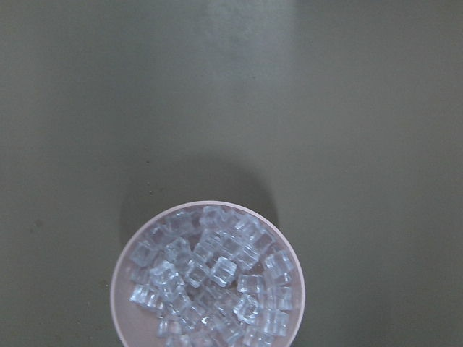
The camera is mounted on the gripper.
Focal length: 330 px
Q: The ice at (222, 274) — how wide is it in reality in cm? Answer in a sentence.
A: It measures about 2.8 cm.
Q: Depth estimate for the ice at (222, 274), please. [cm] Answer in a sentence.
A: Its depth is about 39.5 cm.
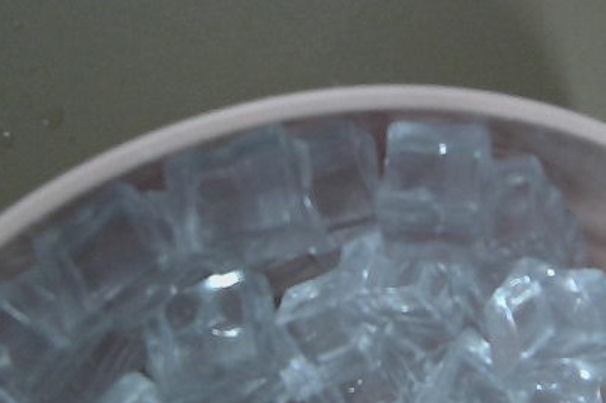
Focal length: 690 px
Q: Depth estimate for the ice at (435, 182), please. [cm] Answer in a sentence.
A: Its depth is about 14.3 cm.
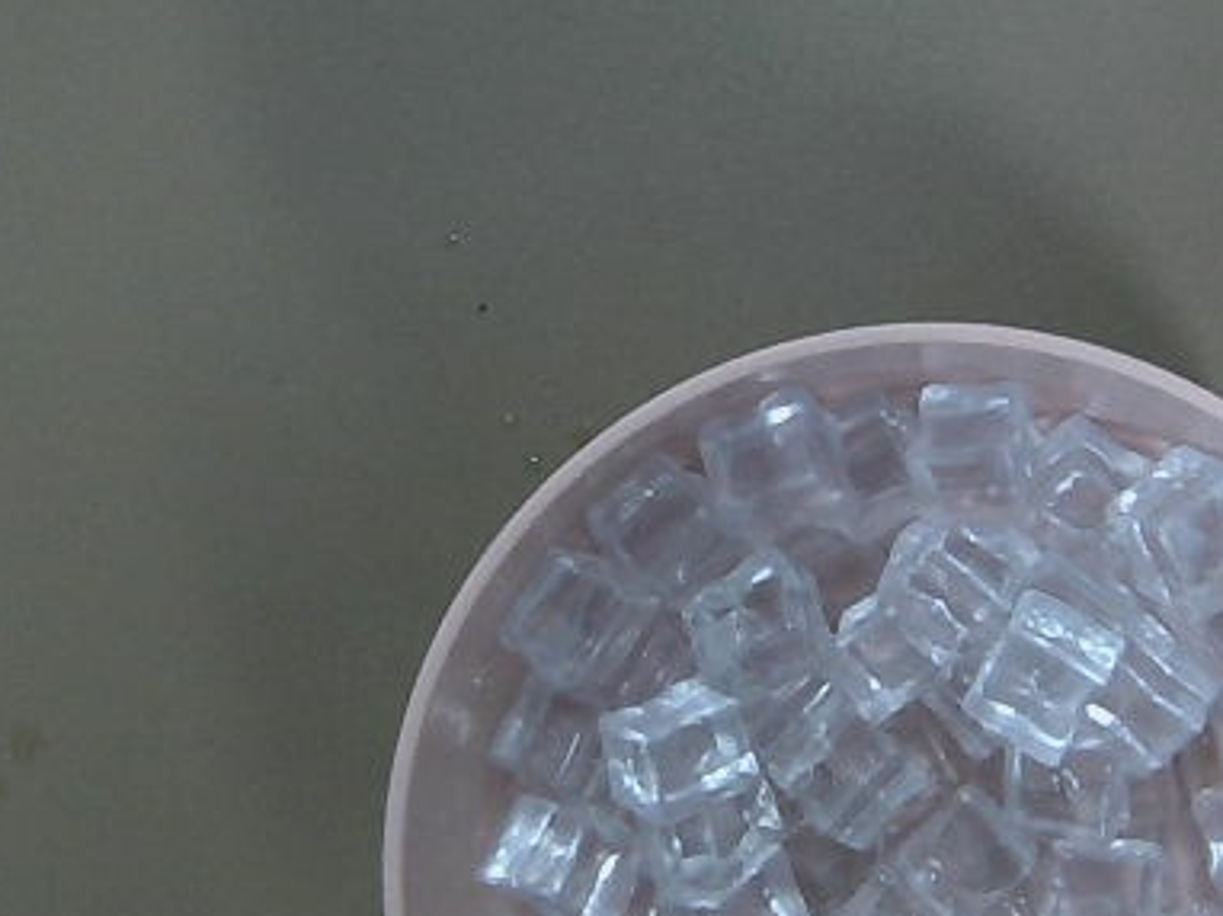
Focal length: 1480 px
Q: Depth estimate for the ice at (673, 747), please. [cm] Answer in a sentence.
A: Its depth is about 30.3 cm.
